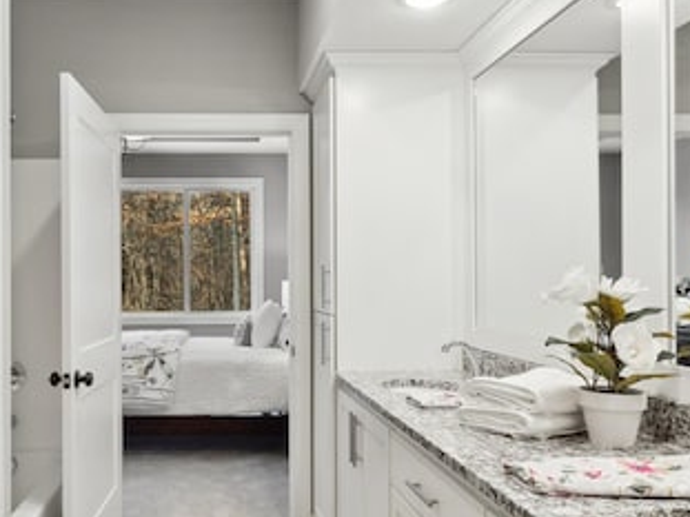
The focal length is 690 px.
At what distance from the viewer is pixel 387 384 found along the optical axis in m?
2.56

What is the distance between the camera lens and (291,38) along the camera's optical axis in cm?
336

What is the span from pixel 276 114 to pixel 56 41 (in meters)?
1.10

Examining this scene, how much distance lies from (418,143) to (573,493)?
1.90 metres

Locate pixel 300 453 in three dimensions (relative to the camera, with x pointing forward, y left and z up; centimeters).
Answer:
(327, 22, -94)

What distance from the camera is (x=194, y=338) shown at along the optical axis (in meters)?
6.17

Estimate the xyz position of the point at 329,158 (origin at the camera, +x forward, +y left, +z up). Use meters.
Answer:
(2.96, 0.08, 0.42)

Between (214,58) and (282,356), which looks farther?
(282,356)

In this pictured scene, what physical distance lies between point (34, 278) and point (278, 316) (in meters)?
2.50

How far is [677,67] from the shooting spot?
1686 millimetres

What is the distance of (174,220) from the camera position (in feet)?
22.6

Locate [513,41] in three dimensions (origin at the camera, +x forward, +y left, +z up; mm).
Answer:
(2475, -553, 734)

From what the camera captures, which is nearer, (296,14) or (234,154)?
(296,14)

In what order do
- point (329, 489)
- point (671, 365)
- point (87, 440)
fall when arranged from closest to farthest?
point (671, 365)
point (87, 440)
point (329, 489)

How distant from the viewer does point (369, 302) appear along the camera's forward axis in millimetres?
2855

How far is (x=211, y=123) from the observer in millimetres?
3229

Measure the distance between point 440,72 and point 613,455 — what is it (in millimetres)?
1840

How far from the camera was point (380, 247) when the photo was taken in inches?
113

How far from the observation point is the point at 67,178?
228 centimetres

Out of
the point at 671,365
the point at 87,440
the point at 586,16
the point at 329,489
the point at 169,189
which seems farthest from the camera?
the point at 169,189

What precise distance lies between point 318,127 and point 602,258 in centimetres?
161

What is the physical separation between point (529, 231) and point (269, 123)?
4.73 feet

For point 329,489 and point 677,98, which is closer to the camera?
point 677,98
